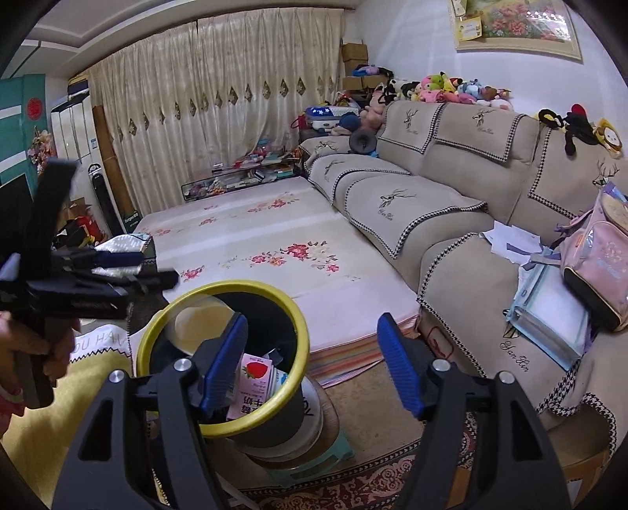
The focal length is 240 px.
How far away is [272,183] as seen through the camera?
2.32 m

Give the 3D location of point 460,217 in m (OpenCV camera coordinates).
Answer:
(0.615, -0.164, 0.846)

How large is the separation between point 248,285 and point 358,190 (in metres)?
1.04

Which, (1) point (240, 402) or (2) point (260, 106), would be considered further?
(2) point (260, 106)

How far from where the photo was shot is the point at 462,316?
23.38 inches

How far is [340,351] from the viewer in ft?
2.59

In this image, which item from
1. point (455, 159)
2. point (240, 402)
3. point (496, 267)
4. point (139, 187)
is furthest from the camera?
point (139, 187)

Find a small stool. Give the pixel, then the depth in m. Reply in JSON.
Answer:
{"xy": [314, 462], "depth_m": 0.385}

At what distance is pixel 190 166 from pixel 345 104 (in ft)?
6.16

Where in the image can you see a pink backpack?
(596, 267)

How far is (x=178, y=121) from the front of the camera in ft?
6.81

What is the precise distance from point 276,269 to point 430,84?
68.04 inches

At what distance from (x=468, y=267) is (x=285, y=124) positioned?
2533 mm

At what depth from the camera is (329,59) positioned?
205.9 centimetres

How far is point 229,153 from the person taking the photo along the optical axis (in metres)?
2.49

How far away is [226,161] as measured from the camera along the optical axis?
8.269ft

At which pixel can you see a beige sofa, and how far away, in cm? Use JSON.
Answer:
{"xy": [431, 195], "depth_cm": 99.0}

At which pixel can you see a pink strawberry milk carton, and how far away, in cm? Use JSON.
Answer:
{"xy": [255, 371], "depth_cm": 33.3}

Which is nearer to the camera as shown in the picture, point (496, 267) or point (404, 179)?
point (496, 267)

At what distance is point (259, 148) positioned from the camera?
2.48 m

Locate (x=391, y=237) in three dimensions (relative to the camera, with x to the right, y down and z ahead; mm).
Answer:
(331, -82, 952)

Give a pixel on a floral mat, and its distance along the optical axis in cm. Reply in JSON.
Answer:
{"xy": [274, 243], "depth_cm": 135.3}
